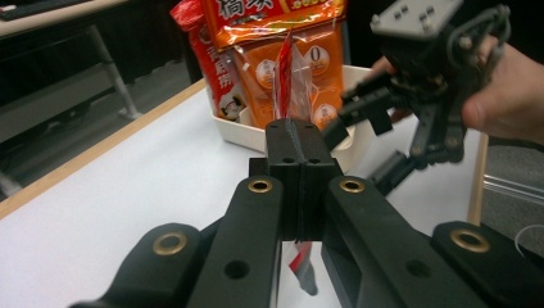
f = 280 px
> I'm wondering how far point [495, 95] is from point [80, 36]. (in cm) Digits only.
224.7
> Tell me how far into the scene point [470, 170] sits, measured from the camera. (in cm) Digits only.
35.4
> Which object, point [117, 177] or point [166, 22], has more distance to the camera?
point [166, 22]
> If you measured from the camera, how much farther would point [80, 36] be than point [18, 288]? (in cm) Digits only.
150.3
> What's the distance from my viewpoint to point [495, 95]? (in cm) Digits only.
19.7
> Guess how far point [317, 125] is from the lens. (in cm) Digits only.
40.2
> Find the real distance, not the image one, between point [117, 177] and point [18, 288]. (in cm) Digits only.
16.5
